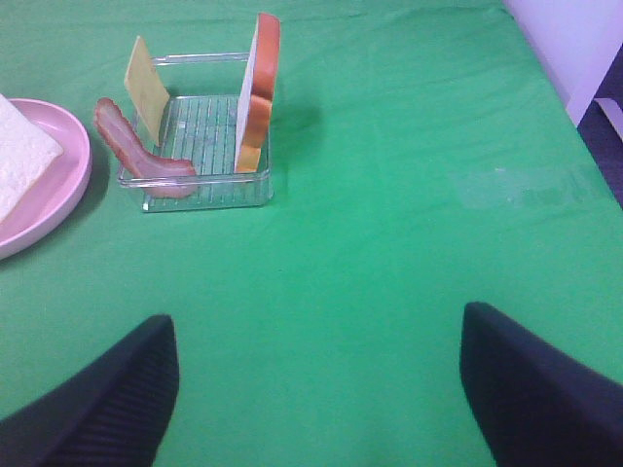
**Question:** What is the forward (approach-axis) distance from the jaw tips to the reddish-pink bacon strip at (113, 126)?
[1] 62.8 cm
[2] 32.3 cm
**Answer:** 2

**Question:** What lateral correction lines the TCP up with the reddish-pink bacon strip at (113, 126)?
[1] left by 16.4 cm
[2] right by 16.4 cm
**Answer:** 1

